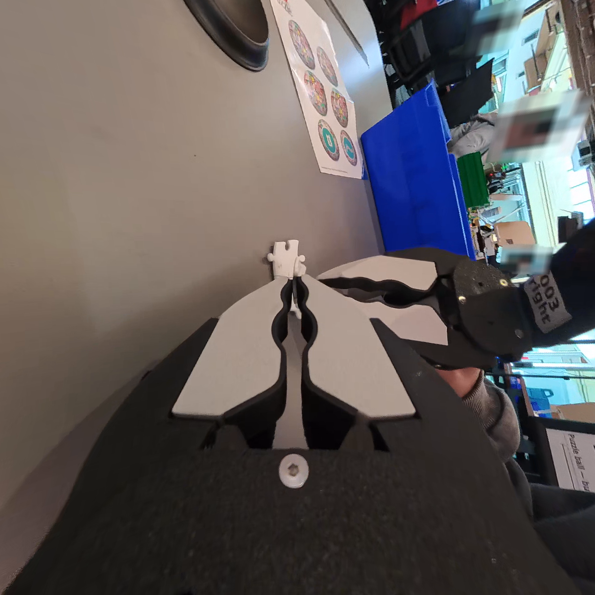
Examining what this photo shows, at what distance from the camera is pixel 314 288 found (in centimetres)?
11.3

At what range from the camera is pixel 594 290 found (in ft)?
0.413

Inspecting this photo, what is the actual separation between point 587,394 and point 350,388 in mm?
4599

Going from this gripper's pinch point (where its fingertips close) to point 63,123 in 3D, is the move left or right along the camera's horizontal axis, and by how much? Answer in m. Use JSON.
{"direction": "left", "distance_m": 0.091}

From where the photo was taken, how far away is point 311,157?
251 mm

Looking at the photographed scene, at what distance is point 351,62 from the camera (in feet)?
1.312

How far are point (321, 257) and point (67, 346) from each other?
0.188 metres

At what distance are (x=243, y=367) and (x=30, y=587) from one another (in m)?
0.051

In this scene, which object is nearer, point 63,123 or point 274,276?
point 63,123

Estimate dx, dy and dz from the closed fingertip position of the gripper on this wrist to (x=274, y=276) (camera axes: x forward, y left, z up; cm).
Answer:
(3.6, 1.6, 0.5)

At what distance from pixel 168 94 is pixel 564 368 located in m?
5.671

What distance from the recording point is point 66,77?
4.01 inches

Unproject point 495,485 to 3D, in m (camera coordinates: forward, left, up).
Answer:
(0.050, -0.040, -0.038)

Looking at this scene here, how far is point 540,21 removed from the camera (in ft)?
14.202

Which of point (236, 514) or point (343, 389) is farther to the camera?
point (343, 389)

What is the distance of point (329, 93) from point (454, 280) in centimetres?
28.0

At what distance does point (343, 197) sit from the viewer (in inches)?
11.67

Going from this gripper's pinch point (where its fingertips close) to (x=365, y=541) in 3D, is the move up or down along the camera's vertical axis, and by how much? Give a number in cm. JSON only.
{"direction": "down", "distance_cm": 4.9}

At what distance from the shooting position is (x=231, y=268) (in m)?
0.151

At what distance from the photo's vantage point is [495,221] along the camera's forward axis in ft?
9.409

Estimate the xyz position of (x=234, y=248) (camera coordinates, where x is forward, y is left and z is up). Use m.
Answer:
(0.156, 0.040, 0.031)

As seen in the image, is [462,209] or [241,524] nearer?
[241,524]

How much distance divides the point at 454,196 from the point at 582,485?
0.611 metres

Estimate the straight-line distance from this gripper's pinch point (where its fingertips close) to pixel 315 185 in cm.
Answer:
14.7

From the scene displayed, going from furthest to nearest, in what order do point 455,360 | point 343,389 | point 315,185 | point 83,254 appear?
point 315,185
point 455,360
point 83,254
point 343,389

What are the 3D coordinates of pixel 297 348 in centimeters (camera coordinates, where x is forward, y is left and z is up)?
(18.8, 0.0, -3.8)

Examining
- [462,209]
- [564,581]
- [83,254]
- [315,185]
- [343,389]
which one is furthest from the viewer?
[462,209]
